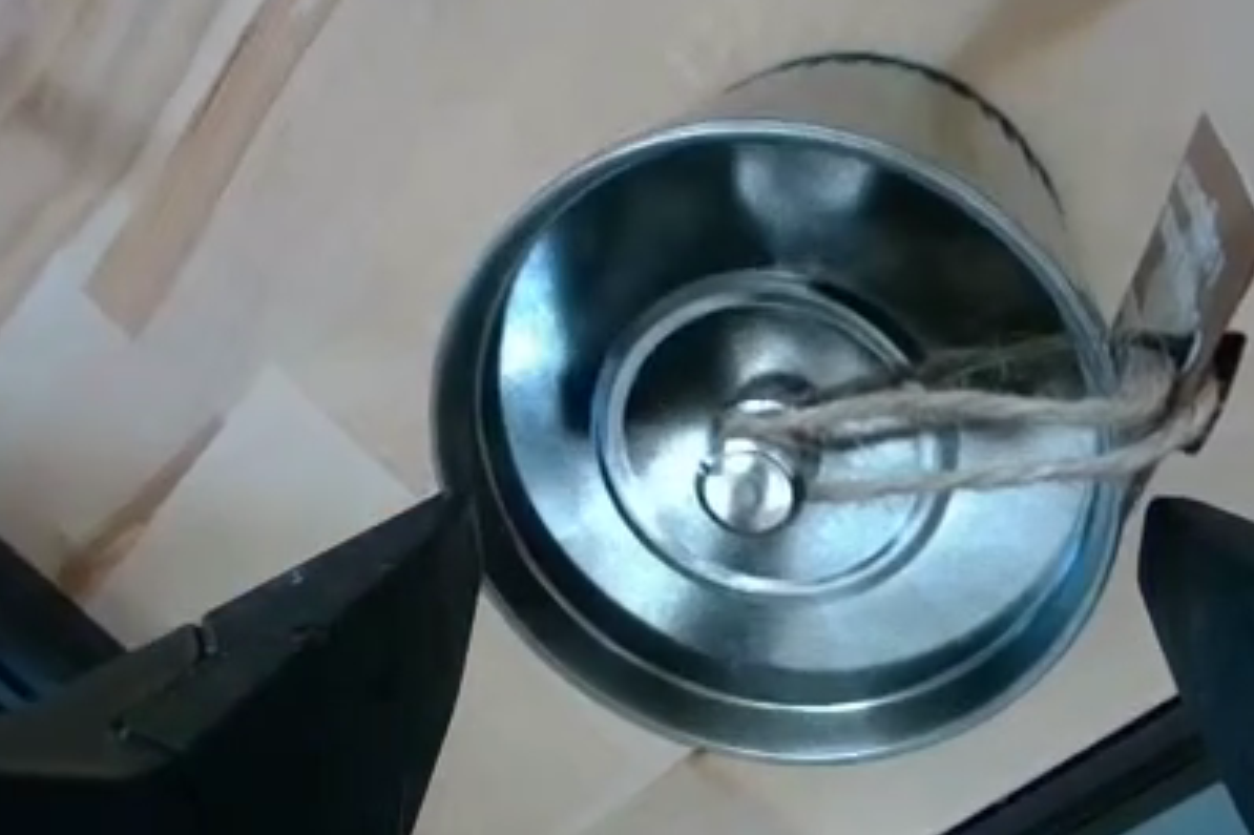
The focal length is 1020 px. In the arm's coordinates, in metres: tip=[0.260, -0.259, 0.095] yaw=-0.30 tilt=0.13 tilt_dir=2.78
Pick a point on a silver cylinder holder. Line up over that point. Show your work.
Silver cylinder holder: pixel (786, 474)
Spot straight below the gripper: (808, 536)
Error right in the picture ≈ -0.002 m
Error up in the picture ≈ 0.009 m
Picture right, in the arm's axes = (cos(yaw), sin(yaw)) = (cos(-0.30), sin(-0.30)) = (0.955, -0.296)
Picture up, in the arm's axes = (-sin(yaw), cos(yaw)) = (0.296, 0.955)
Move = error right * picture right + error up * picture up = -0.002 * (0.955, -0.296) + 0.009 * (0.296, 0.955) = (0.001, 0.009) m
Target = tip + move = (0.260, -0.259) + (0.001, 0.009) = (0.261, -0.250) m
Distance to move = sqrt(0.001^2 + 0.009^2) = 0.009 m
Lined up before moving (within 0.02 m)? 0.009 < 0.02, so yes
